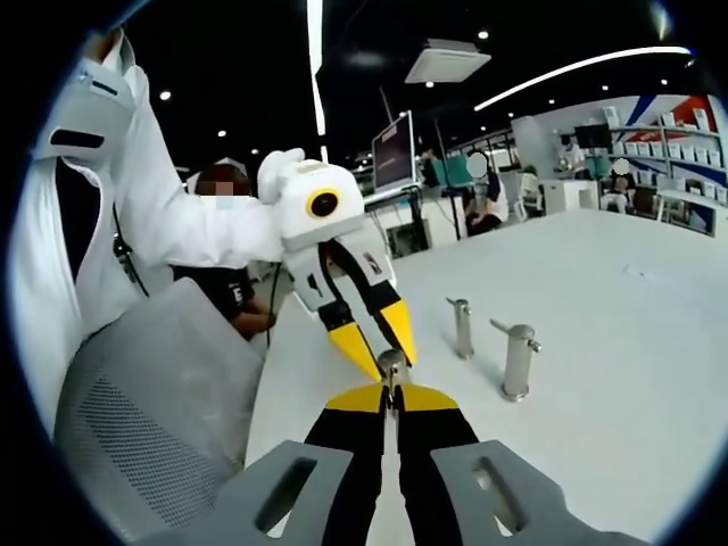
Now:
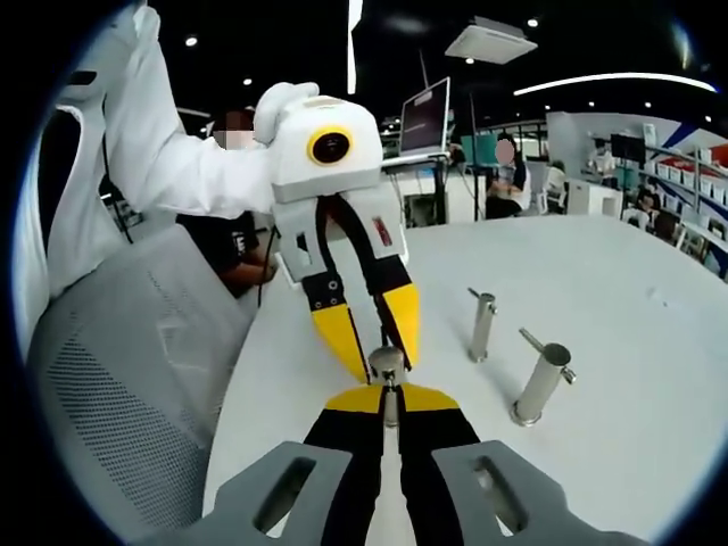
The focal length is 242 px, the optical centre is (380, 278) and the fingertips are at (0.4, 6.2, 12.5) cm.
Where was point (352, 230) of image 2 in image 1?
[348, 266]
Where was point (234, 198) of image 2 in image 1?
[243, 250]
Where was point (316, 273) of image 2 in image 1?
[328, 303]
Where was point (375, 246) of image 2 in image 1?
[369, 276]
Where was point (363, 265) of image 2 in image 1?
[361, 293]
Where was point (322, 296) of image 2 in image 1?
[335, 319]
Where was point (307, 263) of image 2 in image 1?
[319, 296]
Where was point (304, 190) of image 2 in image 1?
[307, 239]
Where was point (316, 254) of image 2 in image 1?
[325, 288]
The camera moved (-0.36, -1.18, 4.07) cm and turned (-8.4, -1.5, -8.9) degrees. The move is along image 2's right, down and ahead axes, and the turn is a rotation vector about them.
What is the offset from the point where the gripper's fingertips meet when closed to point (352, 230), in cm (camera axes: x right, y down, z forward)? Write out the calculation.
In image 1: (348, 266)
Lens distortion: small
With the camera's turn undone = (348, 266) rotated by (8.4, 1.5, 8.9) degrees = (359, 226)
Parallax in x = 359 - 352 = 7 px, too small to triangulate
Depth: about 17.0 cm
Right of the camera = (x - centre x) * depth / focal length = (352 - 380) * 17.0 / 242 = -2.0 cm
Down from the camera = (y - centre y) * depth / focal length = (230 - 278) * 17.0 / 242 = -3.4 cm
Offset = (right, down, depth) - fingertips = (-2.0, -3.4, 17.0) - (0.4, 6.2, 12.5) = (-2.4, -9.6, 4.5) cm
If I closed now, would that point be between the fingertips? no
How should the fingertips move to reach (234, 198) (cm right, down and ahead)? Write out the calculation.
In image 1: (243, 250)
Lens distortion: too large to triangulate
Depth: about 20.6 cm
Right of the camera: about -14.9 cm
Down from the camera: about -8.2 cm
Offset = (right, down, depth) - fingertips = (-14.9, -8.2, 20.6) - (0.4, 6.2, 12.5) = (-15.3, -14.4, 8.1) cm
If I closed now, would that point be between the fingertips? no
